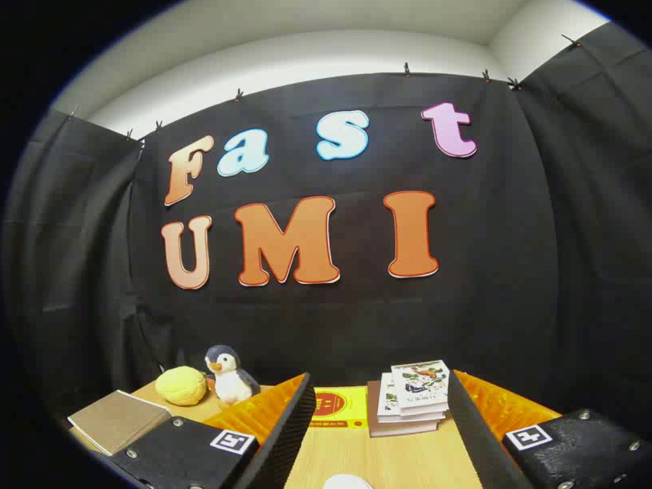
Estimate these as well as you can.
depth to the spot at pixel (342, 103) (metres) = 0.894
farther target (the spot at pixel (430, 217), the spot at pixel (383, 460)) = spot at pixel (430, 217)
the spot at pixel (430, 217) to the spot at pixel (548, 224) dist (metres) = 0.422
